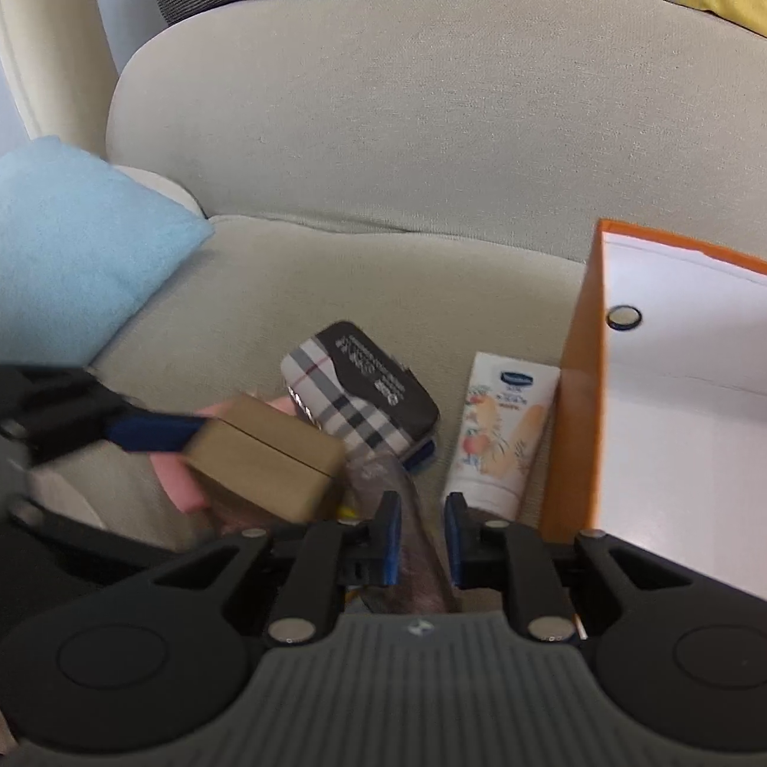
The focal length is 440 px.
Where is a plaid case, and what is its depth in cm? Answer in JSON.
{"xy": [346, 416], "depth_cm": 24.7}
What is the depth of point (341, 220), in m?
0.439
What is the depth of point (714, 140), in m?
0.273
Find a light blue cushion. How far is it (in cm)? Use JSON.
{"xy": [68, 297], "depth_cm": 28.7}
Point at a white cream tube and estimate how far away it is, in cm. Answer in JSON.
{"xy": [510, 395], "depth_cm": 26.2}
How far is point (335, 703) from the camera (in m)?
0.040
